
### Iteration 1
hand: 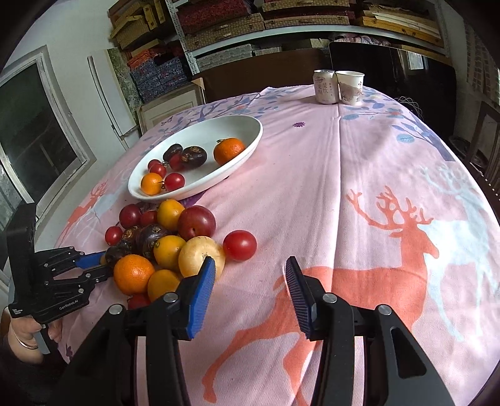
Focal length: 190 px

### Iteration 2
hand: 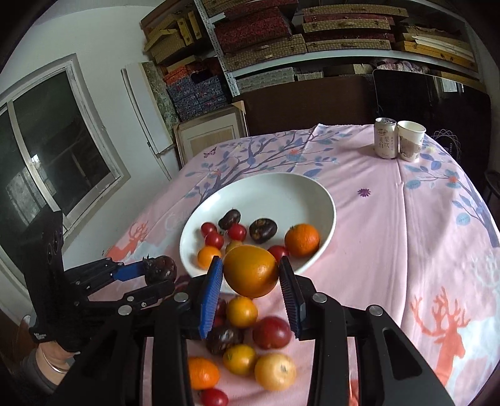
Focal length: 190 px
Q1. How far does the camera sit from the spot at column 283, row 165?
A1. 478mm

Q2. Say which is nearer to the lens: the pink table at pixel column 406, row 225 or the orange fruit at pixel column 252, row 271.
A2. the orange fruit

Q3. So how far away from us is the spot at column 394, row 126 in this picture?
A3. 315mm

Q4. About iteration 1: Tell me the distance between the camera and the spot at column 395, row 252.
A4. 135mm

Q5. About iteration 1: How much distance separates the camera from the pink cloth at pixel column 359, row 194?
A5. 192mm

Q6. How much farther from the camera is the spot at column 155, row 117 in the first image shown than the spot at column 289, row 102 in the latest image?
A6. 204mm

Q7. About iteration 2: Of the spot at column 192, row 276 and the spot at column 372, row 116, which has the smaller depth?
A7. the spot at column 192, row 276

